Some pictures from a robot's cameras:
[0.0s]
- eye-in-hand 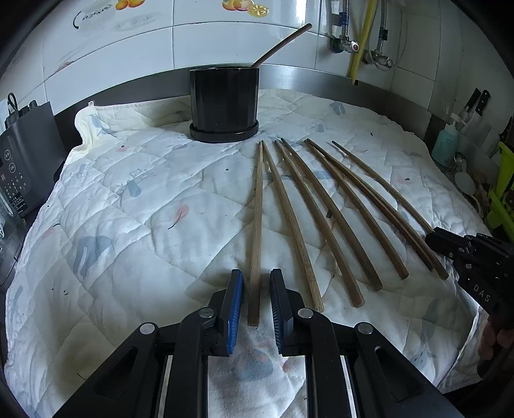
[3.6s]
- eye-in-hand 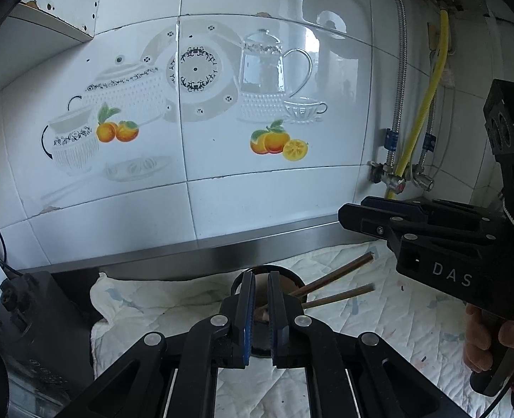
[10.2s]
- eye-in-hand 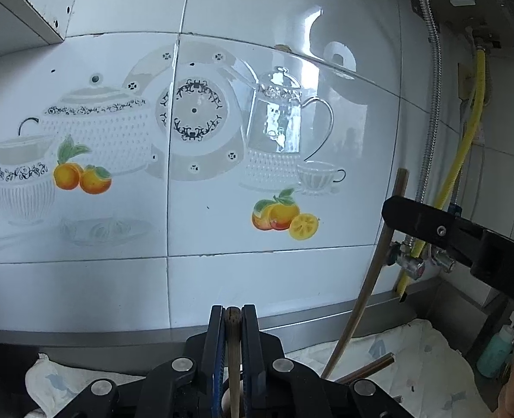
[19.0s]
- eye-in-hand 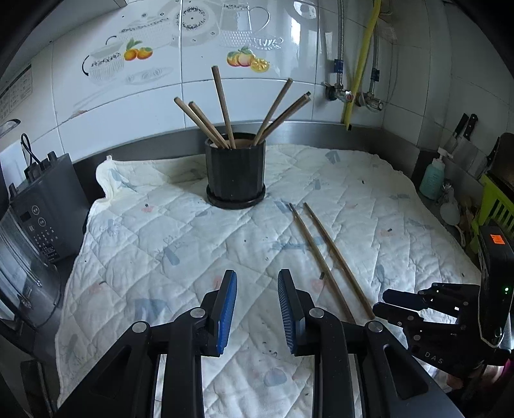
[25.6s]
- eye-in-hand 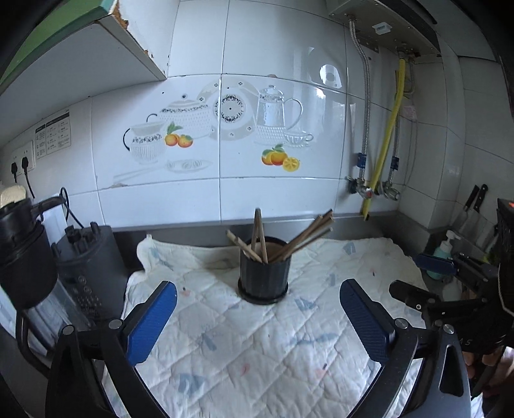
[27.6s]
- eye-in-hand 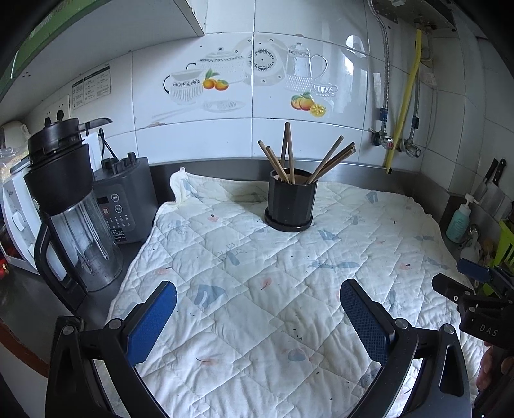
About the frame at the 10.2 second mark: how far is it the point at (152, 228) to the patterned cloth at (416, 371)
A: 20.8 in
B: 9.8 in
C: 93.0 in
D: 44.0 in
A
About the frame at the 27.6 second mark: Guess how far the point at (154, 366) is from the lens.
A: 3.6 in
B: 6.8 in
B
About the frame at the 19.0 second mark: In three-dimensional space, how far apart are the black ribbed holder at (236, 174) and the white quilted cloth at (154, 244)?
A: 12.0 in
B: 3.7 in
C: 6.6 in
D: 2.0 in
C
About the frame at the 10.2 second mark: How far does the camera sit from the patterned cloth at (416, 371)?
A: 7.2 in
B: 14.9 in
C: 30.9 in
B
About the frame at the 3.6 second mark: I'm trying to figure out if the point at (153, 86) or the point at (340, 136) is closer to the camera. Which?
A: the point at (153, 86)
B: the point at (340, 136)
A
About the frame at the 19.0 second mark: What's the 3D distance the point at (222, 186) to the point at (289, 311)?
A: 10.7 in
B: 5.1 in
A
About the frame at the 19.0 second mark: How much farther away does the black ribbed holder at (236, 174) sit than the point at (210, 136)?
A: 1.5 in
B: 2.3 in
B
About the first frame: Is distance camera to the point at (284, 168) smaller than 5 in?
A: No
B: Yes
A
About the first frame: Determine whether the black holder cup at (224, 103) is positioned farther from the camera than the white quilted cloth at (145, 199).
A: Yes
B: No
A
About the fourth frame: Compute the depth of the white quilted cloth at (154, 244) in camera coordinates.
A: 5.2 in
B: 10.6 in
B
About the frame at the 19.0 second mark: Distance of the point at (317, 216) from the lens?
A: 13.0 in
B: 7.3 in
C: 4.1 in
A
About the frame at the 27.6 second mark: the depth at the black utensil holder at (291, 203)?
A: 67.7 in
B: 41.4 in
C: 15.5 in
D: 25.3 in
C
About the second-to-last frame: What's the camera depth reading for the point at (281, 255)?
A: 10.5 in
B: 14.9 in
B
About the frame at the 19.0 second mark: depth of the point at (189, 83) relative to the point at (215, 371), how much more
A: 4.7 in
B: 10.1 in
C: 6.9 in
C
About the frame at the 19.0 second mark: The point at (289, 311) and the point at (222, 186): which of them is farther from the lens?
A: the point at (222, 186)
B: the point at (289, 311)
A
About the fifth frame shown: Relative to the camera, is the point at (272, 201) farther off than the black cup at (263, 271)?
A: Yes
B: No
A
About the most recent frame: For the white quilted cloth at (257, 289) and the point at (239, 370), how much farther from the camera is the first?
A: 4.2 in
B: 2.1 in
A
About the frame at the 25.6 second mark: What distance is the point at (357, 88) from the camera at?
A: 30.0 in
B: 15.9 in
B
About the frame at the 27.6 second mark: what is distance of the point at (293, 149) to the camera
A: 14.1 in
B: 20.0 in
B
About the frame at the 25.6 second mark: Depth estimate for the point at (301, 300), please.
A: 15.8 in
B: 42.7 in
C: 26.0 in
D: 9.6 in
A
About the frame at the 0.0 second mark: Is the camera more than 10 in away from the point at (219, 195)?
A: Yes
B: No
B
